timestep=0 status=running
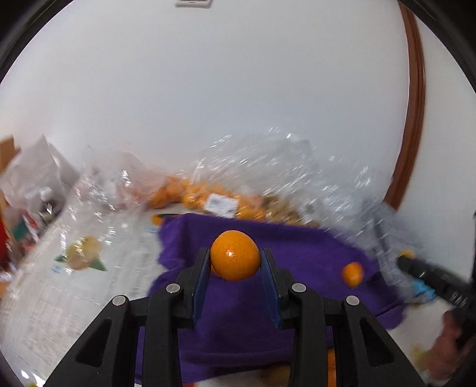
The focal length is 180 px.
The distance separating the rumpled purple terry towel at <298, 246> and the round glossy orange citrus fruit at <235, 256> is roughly 0.227 m.
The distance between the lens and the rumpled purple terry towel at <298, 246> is 0.303 m.
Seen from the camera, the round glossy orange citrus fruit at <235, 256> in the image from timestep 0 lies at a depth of 0.109 m.
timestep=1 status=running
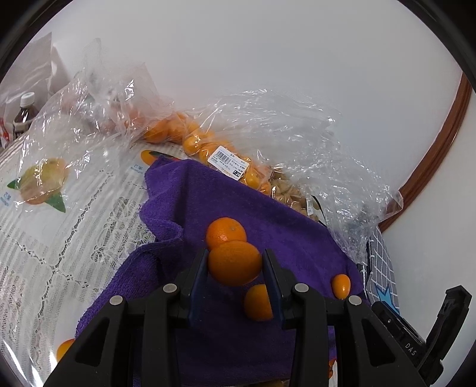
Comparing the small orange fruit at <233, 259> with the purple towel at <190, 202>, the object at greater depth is the purple towel.
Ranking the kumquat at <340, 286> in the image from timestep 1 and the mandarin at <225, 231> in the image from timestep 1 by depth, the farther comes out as the kumquat.
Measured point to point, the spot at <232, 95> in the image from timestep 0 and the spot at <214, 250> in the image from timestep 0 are 0.371 m apart.
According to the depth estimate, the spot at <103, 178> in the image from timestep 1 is 0.159 m from the camera.
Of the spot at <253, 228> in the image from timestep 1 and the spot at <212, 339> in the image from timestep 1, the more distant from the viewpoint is the spot at <253, 228> in the image from timestep 1.
